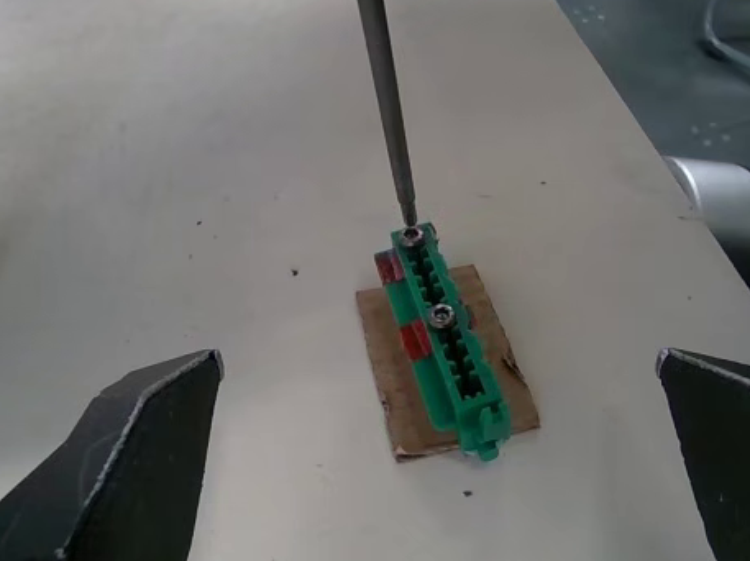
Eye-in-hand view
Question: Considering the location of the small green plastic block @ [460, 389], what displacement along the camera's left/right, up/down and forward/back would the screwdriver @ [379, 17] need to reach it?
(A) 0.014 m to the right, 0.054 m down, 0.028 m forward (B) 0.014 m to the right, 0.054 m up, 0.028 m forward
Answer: (A)

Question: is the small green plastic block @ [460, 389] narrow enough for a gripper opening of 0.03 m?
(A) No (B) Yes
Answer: (B)

